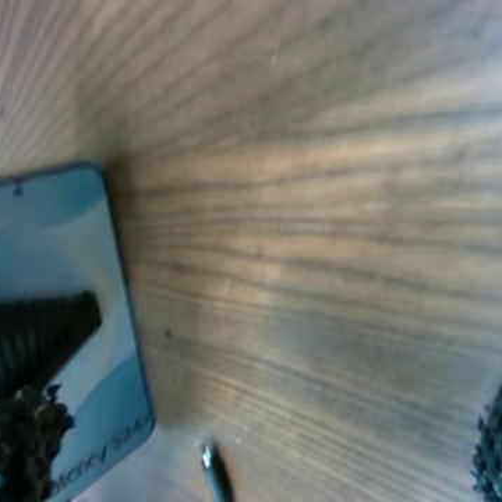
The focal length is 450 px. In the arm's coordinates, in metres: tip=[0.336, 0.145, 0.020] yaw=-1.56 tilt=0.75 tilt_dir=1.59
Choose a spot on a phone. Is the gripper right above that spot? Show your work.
Phone: at (11, 237)
Spot straight below the gripper: (366, 343)
Gap right in the picture ≈ -0.129 m
Gap up in the picture ≈ 0.004 m
Picture right, in the arm's axes = (cos(yaw), sin(yaw)) = (cos(-1.56), sin(-1.56)) = (0.011, -1.000)
Picture up, in the arm's axes = (-sin(yaw), cos(yaw)) = (1.000, 0.011)
Move = gap right * picture right + gap up * picture up = -0.129 * (0.011, -1.000) + 0.004 * (1.000, 0.011) = (0.003, 0.129) m
Goal = tip + move = (0.336, 0.145) + (0.003, 0.129) = (0.339, 0.274) m
Distance to move = sqrt(0.003^2 + 0.129^2) = 0.129 m
Lined up (within 0.02 m)? 0.129 >= 0.02, so no
